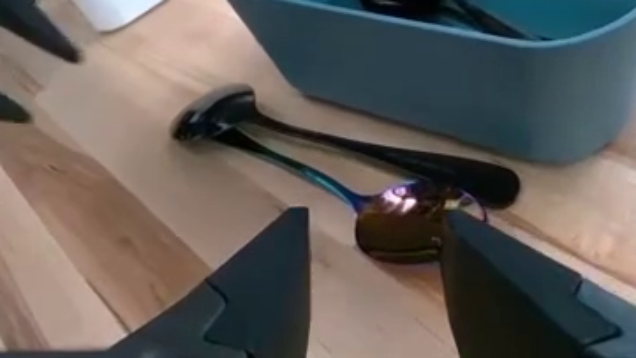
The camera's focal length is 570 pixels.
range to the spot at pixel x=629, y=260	199 millimetres
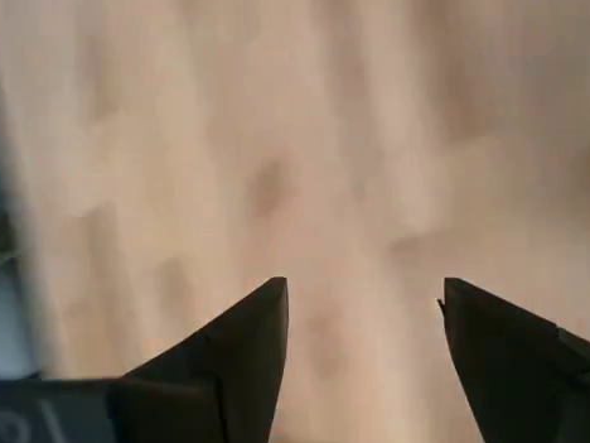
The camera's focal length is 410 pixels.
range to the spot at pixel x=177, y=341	332 millimetres
